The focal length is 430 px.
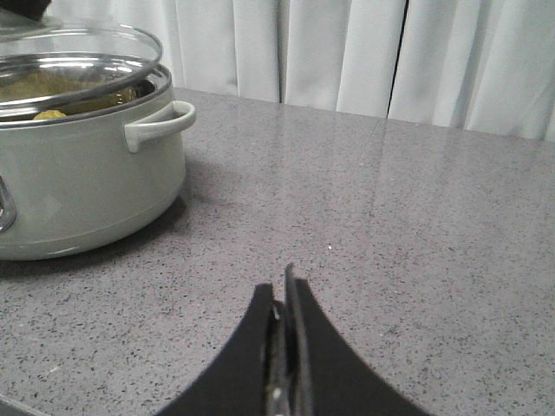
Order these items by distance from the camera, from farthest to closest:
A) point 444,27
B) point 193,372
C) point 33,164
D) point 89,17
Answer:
point 89,17
point 444,27
point 33,164
point 193,372

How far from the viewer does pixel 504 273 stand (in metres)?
0.391

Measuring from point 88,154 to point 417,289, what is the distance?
0.958ft

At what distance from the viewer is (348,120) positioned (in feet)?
2.389

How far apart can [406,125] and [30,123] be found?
571 mm

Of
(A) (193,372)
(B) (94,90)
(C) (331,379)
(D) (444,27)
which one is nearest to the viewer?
(C) (331,379)

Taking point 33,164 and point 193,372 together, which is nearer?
point 193,372

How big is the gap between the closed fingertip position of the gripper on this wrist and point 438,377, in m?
0.227

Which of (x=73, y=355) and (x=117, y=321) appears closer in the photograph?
(x=73, y=355)

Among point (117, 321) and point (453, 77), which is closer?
point (117, 321)

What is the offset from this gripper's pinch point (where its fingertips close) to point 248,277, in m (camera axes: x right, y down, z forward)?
(-0.026, 0.038, 0.257)

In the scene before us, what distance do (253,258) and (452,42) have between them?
49.2cm

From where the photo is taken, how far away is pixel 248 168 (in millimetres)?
559

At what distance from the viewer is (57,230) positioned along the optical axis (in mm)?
351

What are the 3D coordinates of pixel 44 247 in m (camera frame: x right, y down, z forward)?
(-0.190, 0.041, 0.355)

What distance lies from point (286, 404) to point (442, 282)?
309mm

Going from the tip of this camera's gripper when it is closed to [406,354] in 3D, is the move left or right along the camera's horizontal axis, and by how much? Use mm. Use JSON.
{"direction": "right", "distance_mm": 91}

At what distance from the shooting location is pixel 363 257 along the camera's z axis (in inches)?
15.85

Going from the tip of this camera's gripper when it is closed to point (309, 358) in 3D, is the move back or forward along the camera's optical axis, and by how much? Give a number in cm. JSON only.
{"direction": "back", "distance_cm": 4.0}

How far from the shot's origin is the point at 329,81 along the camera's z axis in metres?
0.759

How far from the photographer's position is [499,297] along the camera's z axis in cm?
36.3

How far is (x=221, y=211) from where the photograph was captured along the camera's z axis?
1.529 ft

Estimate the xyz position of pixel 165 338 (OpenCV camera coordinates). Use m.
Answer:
(-0.081, 0.103, 0.316)

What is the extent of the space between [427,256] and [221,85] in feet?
1.847

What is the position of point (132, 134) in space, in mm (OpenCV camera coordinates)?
(-116, -51, 348)

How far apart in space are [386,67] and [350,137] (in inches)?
5.70

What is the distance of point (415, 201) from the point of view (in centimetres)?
49.8
